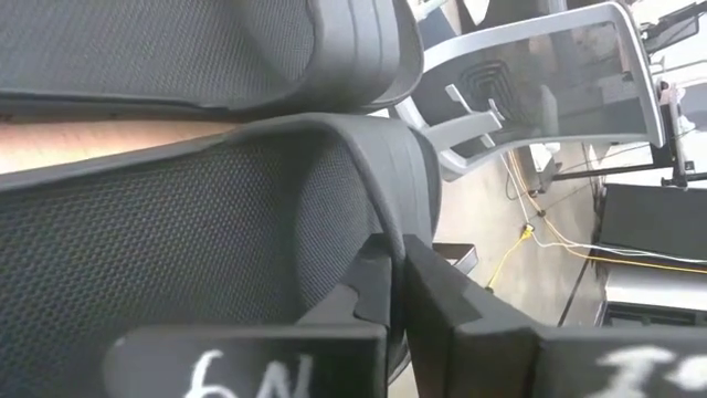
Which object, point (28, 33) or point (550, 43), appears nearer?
point (28, 33)

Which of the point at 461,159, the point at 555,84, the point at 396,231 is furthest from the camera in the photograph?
the point at 461,159

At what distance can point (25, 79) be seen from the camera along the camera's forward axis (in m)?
0.102

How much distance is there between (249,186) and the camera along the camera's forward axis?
13.5 cm

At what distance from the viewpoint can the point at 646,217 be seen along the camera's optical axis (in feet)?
10.714

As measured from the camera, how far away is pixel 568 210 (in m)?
3.443

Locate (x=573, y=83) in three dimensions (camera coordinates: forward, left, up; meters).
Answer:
(0.924, -0.572, 0.298)

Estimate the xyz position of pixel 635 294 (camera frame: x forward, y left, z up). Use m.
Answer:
(3.644, -2.893, -0.980)

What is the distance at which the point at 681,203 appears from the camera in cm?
310.6

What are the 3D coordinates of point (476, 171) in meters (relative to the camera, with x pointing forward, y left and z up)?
(2.377, -0.817, 0.178)

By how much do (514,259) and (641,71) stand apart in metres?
2.061

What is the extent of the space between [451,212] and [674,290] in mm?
2921

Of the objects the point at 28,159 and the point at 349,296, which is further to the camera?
the point at 28,159

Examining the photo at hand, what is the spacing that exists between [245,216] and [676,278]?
4.534 meters

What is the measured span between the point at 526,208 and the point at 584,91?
2151mm

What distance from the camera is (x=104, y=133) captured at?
11.7cm

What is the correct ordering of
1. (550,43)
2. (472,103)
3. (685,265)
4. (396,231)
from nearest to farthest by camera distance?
(396,231) < (550,43) < (472,103) < (685,265)

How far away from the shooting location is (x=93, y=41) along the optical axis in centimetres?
11.5

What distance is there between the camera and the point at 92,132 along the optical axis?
115mm

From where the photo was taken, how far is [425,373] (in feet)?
0.238

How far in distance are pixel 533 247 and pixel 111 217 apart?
320.1cm

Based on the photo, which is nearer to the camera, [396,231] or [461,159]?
[396,231]

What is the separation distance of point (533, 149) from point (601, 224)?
1.416 metres
